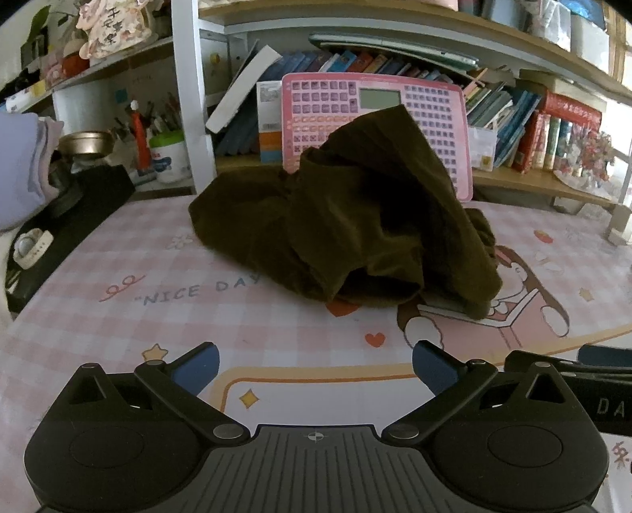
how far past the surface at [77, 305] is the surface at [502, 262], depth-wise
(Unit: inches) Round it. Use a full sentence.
Relative to the camera, the surface at [502, 262] is deeper than the surface at [77, 305] by 2 in.

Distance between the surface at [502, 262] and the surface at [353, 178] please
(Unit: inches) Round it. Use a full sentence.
Between the surface at [502, 262] and the surface at [353, 178], the distance is 9 in.

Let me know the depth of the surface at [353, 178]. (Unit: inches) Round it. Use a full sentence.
The surface at [353, 178] lies at roughly 10 in from the camera.

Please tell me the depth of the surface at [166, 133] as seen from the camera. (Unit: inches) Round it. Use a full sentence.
The distance from the camera to the surface at [166, 133] is 21 in.

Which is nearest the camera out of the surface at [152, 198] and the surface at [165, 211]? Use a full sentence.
The nearer to the camera, of the surface at [152, 198] and the surface at [165, 211], is the surface at [165, 211].

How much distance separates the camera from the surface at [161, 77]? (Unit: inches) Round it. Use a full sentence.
The distance between the lens and the surface at [161, 77] is 24 in.

